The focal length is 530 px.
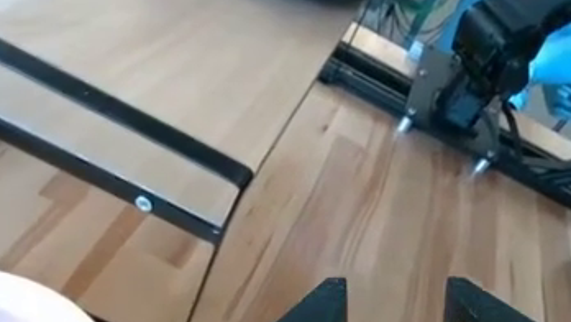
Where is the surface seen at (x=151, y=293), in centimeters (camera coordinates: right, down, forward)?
(-8.9, 9.0, 36.7)

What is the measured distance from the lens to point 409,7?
2752 mm

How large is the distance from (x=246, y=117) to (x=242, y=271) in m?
0.15

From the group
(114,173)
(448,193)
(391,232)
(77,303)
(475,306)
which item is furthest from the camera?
(448,193)

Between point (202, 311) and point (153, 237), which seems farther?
point (153, 237)

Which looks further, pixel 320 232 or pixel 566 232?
pixel 566 232

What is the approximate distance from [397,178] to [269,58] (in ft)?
0.86

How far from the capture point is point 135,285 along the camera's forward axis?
1.207 feet

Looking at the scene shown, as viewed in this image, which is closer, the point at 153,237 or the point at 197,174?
the point at 197,174

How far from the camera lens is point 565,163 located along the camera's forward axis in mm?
623

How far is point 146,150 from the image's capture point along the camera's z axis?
0.25m

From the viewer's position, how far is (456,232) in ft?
1.72

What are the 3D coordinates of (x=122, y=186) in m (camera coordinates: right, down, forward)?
(-0.069, 0.012, 0.238)

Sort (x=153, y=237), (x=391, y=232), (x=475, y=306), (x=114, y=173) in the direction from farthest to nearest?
1. (x=391, y=232)
2. (x=153, y=237)
3. (x=114, y=173)
4. (x=475, y=306)

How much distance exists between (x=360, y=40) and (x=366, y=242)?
13.61 inches

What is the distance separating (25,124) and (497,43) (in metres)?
0.46

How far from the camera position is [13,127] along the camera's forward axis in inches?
9.39

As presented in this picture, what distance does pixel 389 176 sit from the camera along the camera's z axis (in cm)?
55.5

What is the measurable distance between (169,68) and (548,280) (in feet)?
1.42

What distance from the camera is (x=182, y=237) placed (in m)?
0.41

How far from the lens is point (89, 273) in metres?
0.36

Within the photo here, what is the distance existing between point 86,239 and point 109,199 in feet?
0.13

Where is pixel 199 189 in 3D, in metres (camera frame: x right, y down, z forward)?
(-0.037, 0.013, 0.243)
